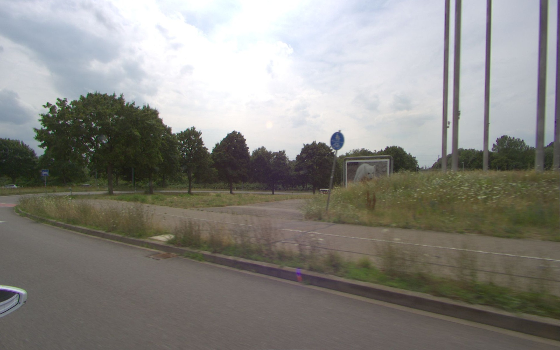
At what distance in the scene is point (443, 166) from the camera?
18.3 m

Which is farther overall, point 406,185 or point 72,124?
point 72,124

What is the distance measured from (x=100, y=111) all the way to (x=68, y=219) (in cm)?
2686

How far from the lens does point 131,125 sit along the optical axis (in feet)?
114

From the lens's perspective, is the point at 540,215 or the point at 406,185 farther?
the point at 406,185

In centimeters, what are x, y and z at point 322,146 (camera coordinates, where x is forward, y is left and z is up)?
(7242, -1067, 829)

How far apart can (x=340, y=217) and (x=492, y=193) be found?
6464 millimetres

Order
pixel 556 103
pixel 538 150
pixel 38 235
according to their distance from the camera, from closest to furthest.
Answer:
pixel 38 235 < pixel 538 150 < pixel 556 103

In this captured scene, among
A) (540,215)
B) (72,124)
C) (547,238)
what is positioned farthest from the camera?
(72,124)

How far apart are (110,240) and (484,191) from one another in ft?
40.7

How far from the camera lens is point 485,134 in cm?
1930

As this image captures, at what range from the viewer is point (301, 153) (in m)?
70.7

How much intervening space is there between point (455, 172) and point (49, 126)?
39959mm

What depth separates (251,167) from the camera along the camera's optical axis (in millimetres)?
67761

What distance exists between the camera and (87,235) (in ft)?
27.1

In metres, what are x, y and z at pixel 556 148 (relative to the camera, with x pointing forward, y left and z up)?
(17.35, -16.74, 1.86)

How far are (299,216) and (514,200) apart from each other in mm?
7099

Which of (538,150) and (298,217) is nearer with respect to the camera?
(298,217)

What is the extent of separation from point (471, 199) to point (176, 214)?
11.2 m

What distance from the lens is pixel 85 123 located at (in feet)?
109

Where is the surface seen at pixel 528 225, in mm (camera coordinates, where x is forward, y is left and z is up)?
(7099, -6138, -1068)

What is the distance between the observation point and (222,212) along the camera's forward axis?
11806 millimetres

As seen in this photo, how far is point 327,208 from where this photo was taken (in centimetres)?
991
